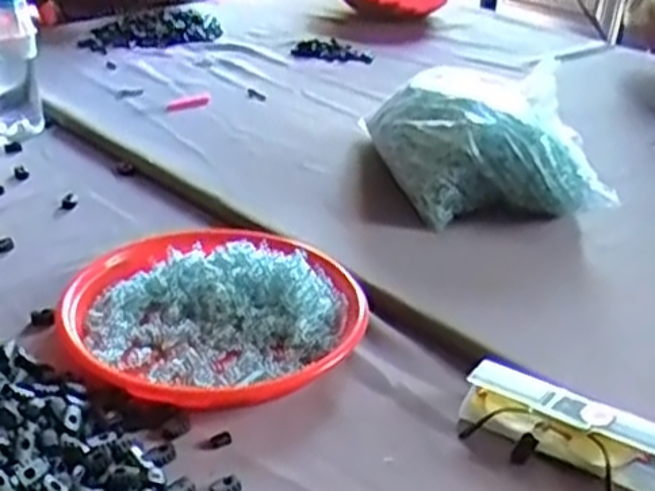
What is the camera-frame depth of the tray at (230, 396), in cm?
73.4
